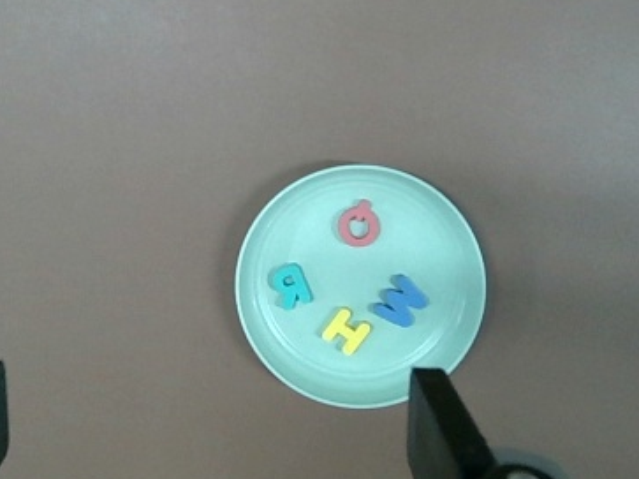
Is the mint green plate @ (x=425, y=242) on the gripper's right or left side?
right
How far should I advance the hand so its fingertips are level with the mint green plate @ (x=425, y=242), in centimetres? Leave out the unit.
39.0
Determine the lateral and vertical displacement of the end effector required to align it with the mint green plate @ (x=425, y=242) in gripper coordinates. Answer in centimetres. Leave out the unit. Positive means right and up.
(15.1, -5.3)
